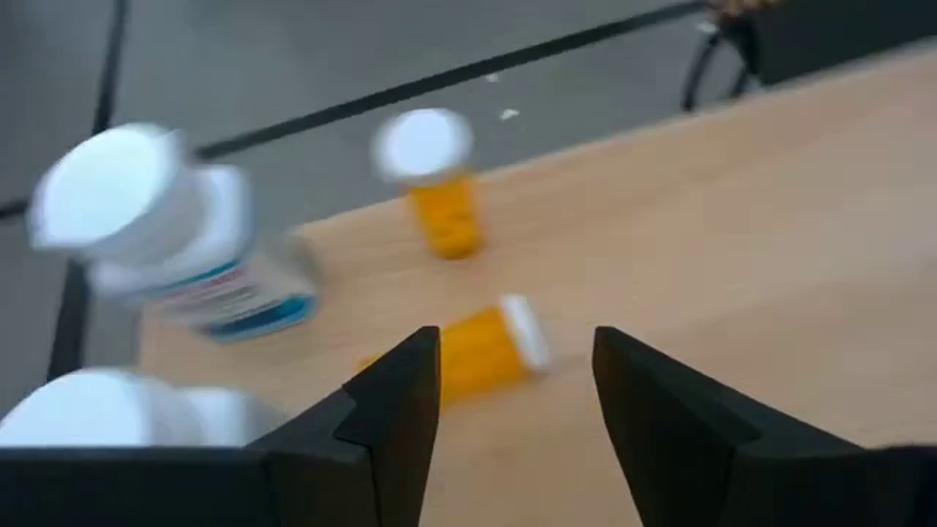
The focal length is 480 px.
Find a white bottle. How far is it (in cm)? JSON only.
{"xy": [144, 211], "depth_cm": 12.2}
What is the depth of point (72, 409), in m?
0.098
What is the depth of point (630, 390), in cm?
8.4
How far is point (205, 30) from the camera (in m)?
1.927
